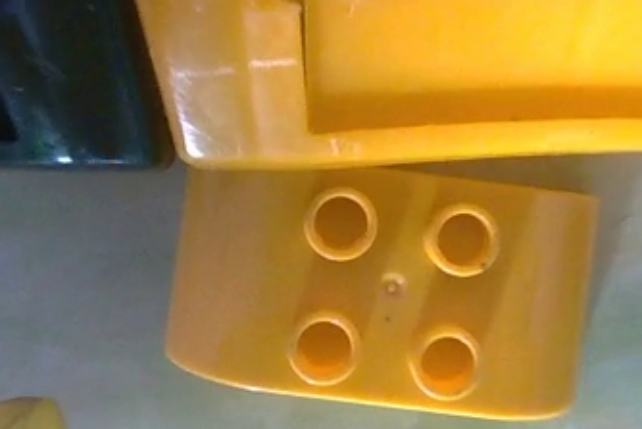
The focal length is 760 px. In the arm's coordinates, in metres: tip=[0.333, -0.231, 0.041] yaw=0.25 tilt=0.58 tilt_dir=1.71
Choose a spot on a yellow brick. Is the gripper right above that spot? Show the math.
Yellow brick: at (381, 310)
Where the gripper would land: (368, 385)
Gap right in the image ≈ 0.002 m
Gap up in the image ≈ 0.010 m
Image right, in the arm's axes = (cos(yaw), sin(yaw)) = (cos(0.25), sin(0.25)) = (0.969, 0.247)
Image up, in the arm's axes = (-sin(yaw), cos(yaw)) = (-0.247, 0.969)
Move = gap right * image right + gap up * image up = 0.002 * (0.969, 0.247) + 0.010 * (-0.247, 0.969) = (-0.001, 0.010) m
Goal = tip + move = (0.333, -0.231) + (-0.001, 0.010) = (0.332, -0.221) m
Length of the move = sqrt((-0.001)^2 + 0.010^2) = 0.010 m
Lined up (within 0.02 m)? 0.010 < 0.02, so yes
